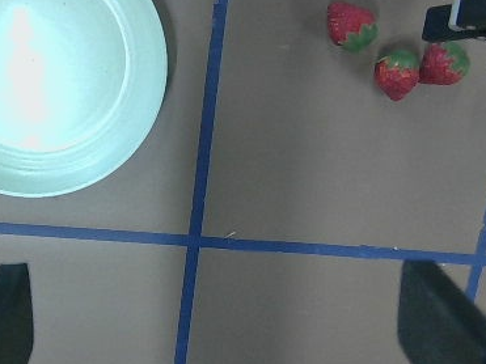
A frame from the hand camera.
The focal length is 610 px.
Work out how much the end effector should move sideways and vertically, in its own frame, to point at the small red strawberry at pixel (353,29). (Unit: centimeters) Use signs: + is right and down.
+11.0, -4.9
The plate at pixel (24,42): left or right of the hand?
left
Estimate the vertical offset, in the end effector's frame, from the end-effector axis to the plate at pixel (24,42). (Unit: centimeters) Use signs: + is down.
-3.9
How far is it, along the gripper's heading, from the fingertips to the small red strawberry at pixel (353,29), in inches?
11.4
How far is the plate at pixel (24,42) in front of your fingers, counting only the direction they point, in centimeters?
29.6
